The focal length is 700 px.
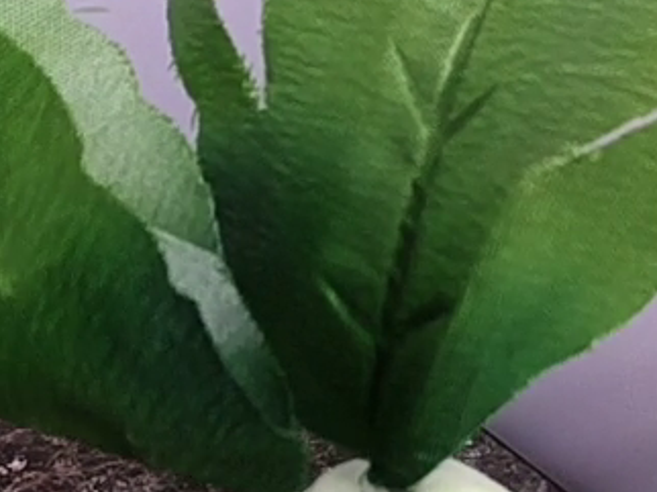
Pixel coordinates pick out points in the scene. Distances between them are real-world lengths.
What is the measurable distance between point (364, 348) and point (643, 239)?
28 mm

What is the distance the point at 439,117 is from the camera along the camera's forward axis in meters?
0.063

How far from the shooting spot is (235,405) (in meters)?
0.063

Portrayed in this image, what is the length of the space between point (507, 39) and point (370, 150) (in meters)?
0.016

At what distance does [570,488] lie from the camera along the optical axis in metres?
0.727

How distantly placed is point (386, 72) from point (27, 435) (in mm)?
518

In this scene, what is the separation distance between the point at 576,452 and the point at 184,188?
2.473 ft

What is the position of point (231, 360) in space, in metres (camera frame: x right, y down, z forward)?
(-0.009, 0.010, 0.062)

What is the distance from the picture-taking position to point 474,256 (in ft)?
0.202

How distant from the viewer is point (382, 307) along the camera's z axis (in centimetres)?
6.6

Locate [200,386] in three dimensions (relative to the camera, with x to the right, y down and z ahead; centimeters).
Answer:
(-1.1, 1.2, 6.1)

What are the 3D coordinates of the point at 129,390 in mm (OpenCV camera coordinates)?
(-17, 12, 58)

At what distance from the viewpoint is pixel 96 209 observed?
0.053 meters

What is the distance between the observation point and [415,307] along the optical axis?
6.5 centimetres

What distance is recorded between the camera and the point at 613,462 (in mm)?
697

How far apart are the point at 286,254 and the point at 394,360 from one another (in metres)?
0.015

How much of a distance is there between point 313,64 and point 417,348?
0.029 m

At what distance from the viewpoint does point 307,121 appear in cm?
6.7
